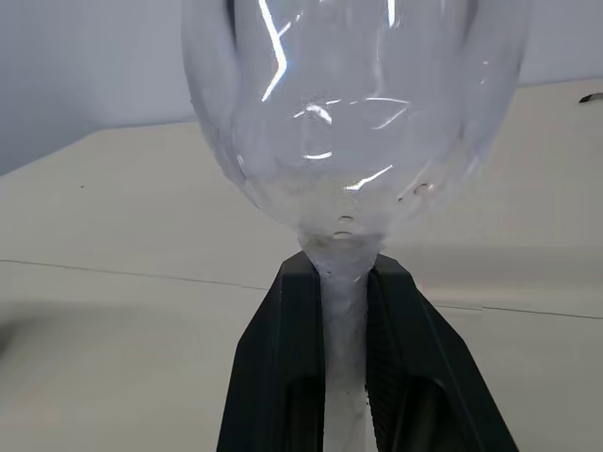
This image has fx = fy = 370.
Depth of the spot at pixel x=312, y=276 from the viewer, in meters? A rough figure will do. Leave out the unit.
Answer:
0.08
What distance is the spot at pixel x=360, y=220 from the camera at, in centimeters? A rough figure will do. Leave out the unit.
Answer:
7
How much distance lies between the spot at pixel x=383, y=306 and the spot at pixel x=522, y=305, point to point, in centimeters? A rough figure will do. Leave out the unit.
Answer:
13
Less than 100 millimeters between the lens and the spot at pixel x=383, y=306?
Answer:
Yes.
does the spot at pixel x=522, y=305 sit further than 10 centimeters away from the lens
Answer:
Yes.
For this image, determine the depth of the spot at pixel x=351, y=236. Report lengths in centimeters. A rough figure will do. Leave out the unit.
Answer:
7
